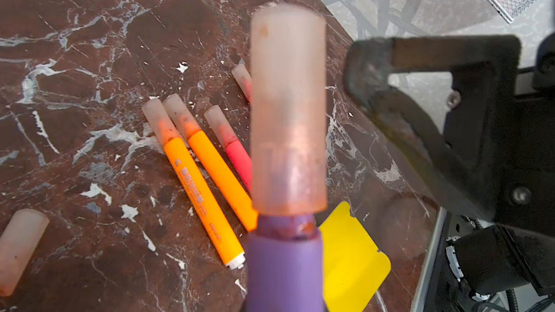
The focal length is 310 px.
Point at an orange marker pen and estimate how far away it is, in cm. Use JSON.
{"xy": [210, 214], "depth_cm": 21.7}
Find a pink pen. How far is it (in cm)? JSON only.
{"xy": [231, 146], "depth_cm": 26.2}
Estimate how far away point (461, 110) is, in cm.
12.4
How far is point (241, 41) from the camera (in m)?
0.376
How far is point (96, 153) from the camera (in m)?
0.205
